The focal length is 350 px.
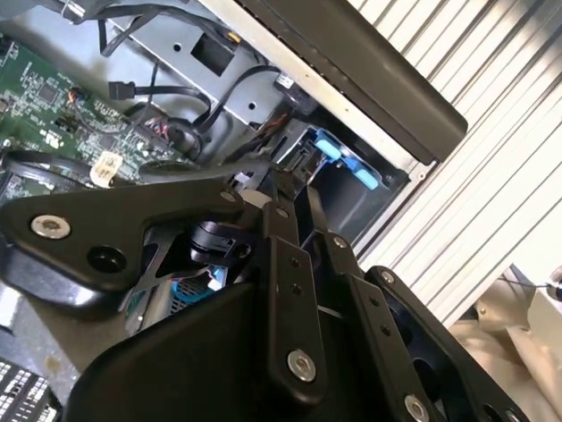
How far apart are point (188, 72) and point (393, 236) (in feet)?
0.958

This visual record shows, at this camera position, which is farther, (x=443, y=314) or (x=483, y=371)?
(x=443, y=314)

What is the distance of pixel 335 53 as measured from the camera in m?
0.177

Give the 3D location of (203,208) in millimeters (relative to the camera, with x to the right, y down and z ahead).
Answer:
(-22, -1, 99)

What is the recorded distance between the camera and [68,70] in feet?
0.985

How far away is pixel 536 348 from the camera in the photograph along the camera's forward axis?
631 mm

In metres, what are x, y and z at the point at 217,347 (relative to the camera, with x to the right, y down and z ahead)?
(-0.012, 0.026, 0.068)

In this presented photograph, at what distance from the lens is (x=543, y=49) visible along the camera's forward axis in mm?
363

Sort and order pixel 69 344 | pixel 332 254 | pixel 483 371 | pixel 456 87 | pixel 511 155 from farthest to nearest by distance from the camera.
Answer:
pixel 511 155
pixel 456 87
pixel 332 254
pixel 483 371
pixel 69 344

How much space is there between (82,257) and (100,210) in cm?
1.5

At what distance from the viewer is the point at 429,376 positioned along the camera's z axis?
0.095 metres

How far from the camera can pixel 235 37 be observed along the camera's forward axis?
8.45 inches

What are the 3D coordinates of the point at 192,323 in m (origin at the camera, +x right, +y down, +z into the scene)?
(-0.018, 0.022, 0.070)

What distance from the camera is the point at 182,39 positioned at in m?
0.228

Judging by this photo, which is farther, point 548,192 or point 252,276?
point 548,192

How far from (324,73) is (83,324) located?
159mm

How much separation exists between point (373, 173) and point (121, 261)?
0.570 feet

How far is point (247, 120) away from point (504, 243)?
37.4cm

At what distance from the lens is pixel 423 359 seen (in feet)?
0.321

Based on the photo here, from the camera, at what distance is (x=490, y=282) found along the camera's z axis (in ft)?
1.518

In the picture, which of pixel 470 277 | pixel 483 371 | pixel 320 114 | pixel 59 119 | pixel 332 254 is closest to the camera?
pixel 483 371

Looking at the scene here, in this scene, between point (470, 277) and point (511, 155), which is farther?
point (470, 277)
